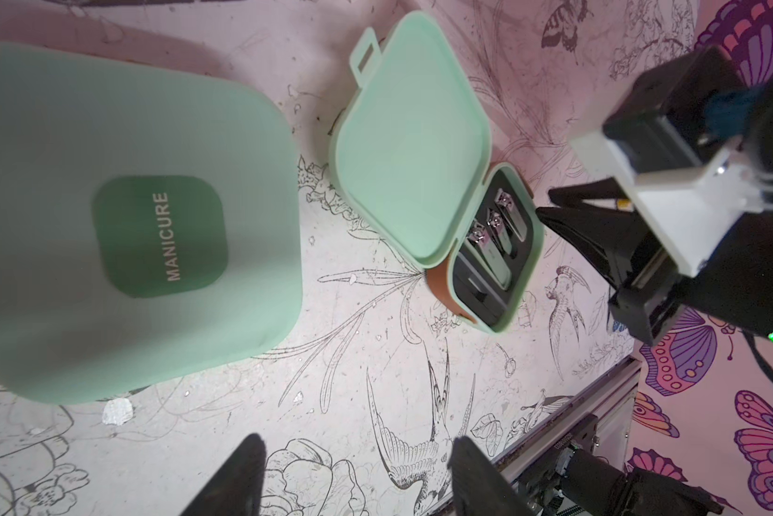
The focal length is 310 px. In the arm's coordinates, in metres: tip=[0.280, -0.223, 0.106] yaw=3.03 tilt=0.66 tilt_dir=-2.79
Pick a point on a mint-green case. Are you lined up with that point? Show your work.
Mint-green case: at (112, 176)
Spot straight below the gripper: (260, 346)
Gap right in the picture ≈ -0.054 m
Gap up in the picture ≈ 0.078 m
Picture right, in the arm's axes = (cos(yaw), sin(yaw)) = (cos(3.03), sin(3.03)) = (-0.994, 0.111)
Picture up, in the arm's axes = (-sin(yaw), cos(yaw)) = (-0.111, -0.994)
Move = gap right * picture right + gap up * picture up = -0.054 * (-0.994, 0.111) + 0.078 * (-0.111, -0.994) = (0.045, -0.084) m
Goal = tip + move = (0.280, -0.223) + (0.045, -0.084) = (0.325, -0.307) m
Length of the move = sqrt(0.045^2 + (-0.084)^2) = 0.095 m
Lined up (within 0.02 m)? 0.095 >= 0.02, so no
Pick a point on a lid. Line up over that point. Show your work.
Lid: at (411, 139)
Spot straight below the gripper: (260, 346)
Gap right in the picture ≈ 0.089 m
Gap up in the picture ≈ 0.107 m
Picture right, in the arm's axes = (cos(yaw), sin(yaw)) = (cos(3.03), sin(3.03)) = (-0.994, 0.111)
Picture up, in the arm's axes = (-sin(yaw), cos(yaw)) = (-0.111, -0.994)
Move = gap right * picture right + gap up * picture up = 0.089 * (-0.994, 0.111) + 0.107 * (-0.111, -0.994) = (-0.100, -0.096) m
Goal = tip + move = (0.280, -0.223) + (-0.100, -0.096) = (0.180, -0.319) m
Length of the move = sqrt((-0.100)^2 + (-0.096)^2) = 0.139 m
Already lined up (within 0.02 m)? 0.139 >= 0.02, so no
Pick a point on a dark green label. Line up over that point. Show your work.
Dark green label: at (155, 215)
Spot straight below the gripper: (260, 346)
Gap right in the picture ≈ -0.043 m
Gap up in the picture ≈ 0.067 m
Picture right, in the arm's axes = (cos(yaw), sin(yaw)) = (cos(3.03), sin(3.03)) = (-0.994, 0.111)
Picture up, in the arm's axes = (-sin(yaw), cos(yaw)) = (-0.111, -0.994)
Move = gap right * picture right + gap up * picture up = -0.043 * (-0.994, 0.111) + 0.067 * (-0.111, -0.994) = (0.035, -0.071) m
Goal = tip + move = (0.280, -0.223) + (0.035, -0.071) = (0.315, -0.294) m
Length of the move = sqrt(0.035^2 + (-0.071)^2) = 0.079 m
Already lined up (within 0.02 m)? 0.079 >= 0.02, so no
